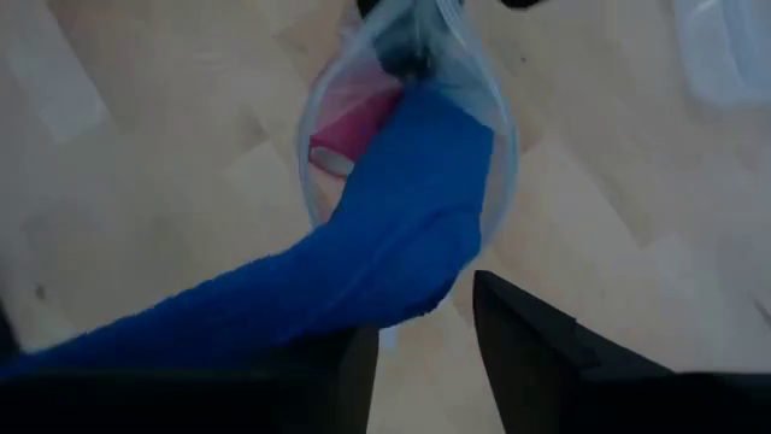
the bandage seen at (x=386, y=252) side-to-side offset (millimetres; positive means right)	-11
